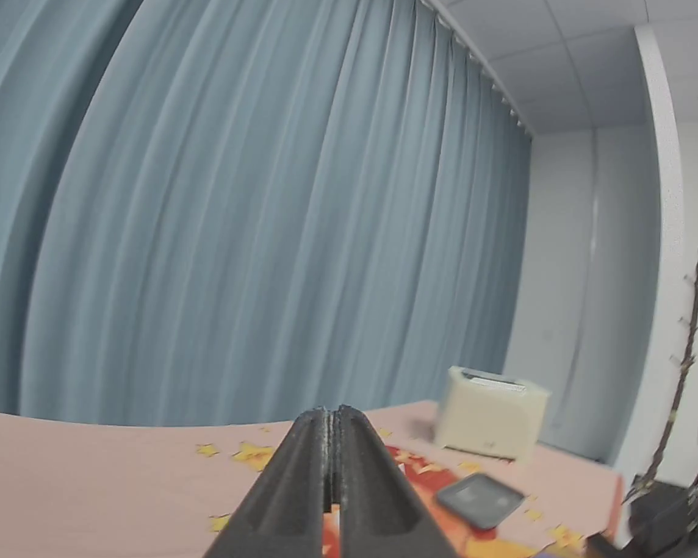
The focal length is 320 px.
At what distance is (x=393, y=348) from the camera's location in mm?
1632

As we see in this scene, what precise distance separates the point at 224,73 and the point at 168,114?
10.35 inches

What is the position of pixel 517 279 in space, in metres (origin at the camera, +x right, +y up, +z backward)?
(1.519, -0.019, -2.719)

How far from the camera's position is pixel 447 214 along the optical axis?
181.8cm

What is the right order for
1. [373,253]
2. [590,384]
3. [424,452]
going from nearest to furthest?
[424,452], [373,253], [590,384]

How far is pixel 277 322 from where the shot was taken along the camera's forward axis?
1130mm

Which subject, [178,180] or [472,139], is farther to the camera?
[472,139]

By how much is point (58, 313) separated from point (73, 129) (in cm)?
50.5

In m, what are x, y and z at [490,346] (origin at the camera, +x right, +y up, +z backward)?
(1.140, -0.555, -2.465)

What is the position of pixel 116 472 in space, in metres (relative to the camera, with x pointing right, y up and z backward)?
(-0.284, -0.252, -0.307)

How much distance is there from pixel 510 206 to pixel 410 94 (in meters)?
1.459

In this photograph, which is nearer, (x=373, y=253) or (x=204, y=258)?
(x=204, y=258)

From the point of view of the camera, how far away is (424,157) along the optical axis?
1.626 m

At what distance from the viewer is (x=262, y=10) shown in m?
0.912

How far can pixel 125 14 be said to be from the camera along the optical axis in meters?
0.615

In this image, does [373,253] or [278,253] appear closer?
[278,253]

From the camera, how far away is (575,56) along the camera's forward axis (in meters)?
1.680

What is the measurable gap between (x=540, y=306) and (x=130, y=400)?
9.849 ft

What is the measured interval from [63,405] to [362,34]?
186.2cm

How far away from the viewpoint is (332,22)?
1134mm

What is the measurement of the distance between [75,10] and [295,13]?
818 mm

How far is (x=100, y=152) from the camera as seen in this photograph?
672mm

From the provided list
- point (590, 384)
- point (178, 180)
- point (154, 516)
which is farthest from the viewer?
point (590, 384)
